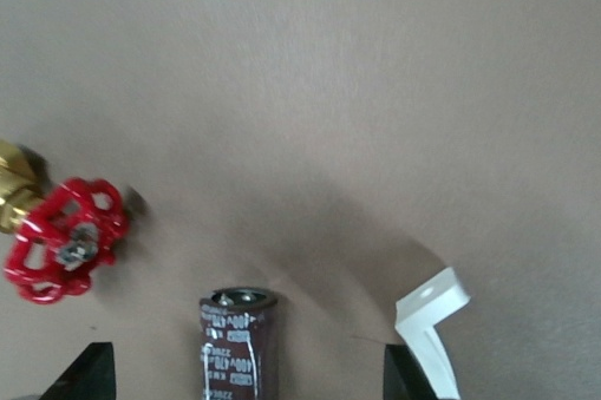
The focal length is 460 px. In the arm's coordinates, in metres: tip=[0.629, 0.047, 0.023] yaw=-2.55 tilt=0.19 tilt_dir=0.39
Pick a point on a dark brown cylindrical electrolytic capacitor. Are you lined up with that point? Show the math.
Dark brown cylindrical electrolytic capacitor: at (239, 315)
Where the gripper would land: (250, 366)
Offset right in the picture ≈ -0.003 m
Offset up in the picture ≈ 0.020 m
Picture right, in the arm's axes = (cos(yaw), sin(yaw)) = (cos(-2.55), sin(-2.55)) = (-0.830, -0.558)
Picture up, in the arm's axes = (-sin(yaw), cos(yaw)) = (0.558, -0.830)
Move = offset right × picture right + offset up × picture up = -0.003 × (-0.830, -0.558) + 0.020 × (0.558, -0.830) = (0.014, -0.015) m
Goal = tip + move = (0.629, 0.047) + (0.014, -0.015) = (0.643, 0.032) m
Distance to move = √(0.014² + (-0.015)²) = 0.021 m
Lined up (within 0.02 m)? 0.021 ≥ 0.02, so no
